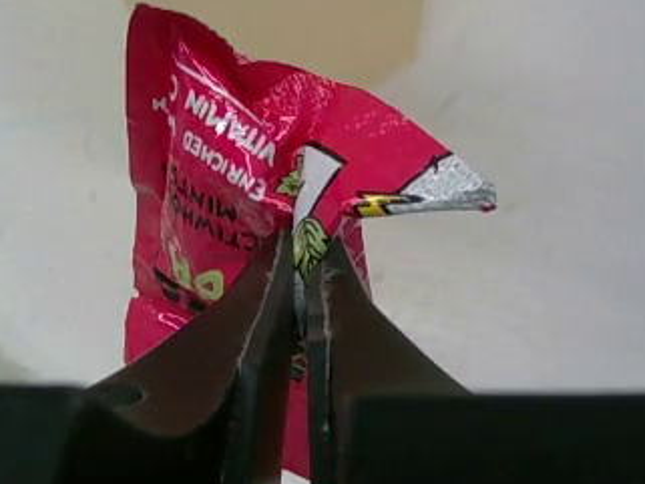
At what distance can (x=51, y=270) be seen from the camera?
1.233ft

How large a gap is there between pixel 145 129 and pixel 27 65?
0.283m

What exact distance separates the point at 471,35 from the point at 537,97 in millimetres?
46

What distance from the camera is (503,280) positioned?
361mm

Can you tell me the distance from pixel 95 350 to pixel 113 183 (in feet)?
0.260

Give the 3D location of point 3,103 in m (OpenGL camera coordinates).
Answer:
(-0.162, 0.070, -0.396)

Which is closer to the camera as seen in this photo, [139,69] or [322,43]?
[139,69]

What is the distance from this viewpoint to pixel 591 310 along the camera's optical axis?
1.164 ft

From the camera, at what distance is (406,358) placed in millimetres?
90

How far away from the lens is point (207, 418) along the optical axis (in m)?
0.066

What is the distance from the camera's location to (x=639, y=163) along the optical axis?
0.368m

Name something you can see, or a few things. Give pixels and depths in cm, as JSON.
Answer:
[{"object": "tiny red pouch", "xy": [222, 175], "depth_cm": 14.1}]

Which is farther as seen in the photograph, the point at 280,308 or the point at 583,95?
the point at 583,95

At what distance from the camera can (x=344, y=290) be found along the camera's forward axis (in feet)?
0.372

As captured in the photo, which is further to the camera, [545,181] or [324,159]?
[545,181]

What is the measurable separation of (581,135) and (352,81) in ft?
0.373

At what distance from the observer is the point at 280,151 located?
0.451 ft

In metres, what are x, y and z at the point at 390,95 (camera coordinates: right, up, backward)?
(0.034, 0.073, -0.383)
